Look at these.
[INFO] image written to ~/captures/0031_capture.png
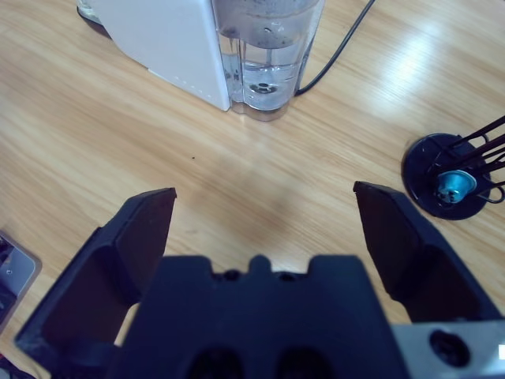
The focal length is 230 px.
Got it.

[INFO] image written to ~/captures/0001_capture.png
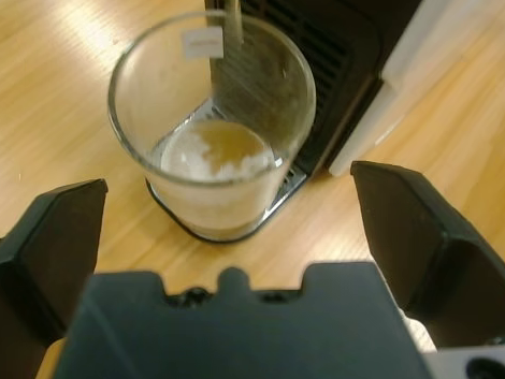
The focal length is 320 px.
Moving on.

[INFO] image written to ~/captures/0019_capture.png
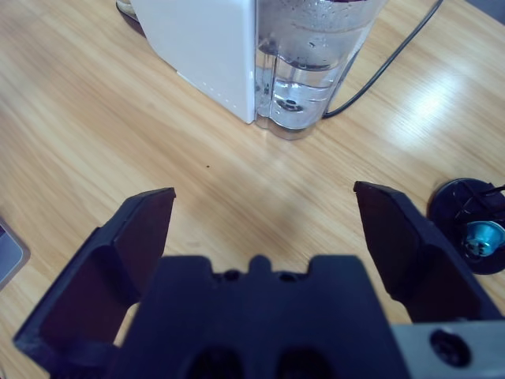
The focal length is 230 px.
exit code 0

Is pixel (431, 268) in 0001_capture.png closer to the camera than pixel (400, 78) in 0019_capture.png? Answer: yes
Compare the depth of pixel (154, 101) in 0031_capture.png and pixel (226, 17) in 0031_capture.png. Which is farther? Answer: pixel (154, 101) in 0031_capture.png
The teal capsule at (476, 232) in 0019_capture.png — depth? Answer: 23.1 cm
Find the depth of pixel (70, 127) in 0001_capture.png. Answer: 22.2 cm
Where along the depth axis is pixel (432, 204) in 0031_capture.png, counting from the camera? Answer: 27.6 cm
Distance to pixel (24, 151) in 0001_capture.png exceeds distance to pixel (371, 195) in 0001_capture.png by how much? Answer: 10.1 cm
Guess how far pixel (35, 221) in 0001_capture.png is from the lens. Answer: 7.7 cm
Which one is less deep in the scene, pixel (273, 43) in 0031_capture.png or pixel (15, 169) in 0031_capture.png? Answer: pixel (273, 43) in 0031_capture.png
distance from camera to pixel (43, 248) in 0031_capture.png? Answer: 26.9 cm
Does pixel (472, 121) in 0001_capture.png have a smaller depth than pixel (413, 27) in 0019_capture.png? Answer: yes
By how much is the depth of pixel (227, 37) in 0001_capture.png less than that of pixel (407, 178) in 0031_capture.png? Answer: 15.5 cm
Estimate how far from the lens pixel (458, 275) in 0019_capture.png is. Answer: 6.3 cm
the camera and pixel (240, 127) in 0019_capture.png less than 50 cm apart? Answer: yes
